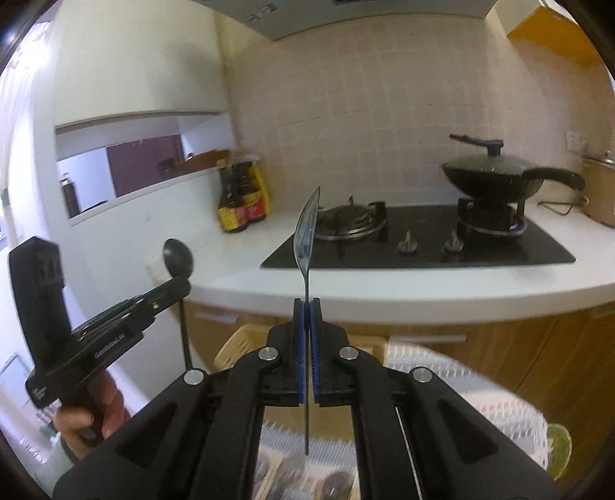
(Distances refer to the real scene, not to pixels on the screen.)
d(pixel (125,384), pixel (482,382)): 84.8 cm.
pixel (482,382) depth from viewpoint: 24.1 cm.
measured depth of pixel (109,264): 45.2 cm.
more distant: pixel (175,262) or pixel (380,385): Pixel (175,262).
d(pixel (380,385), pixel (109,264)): 65.9 cm.
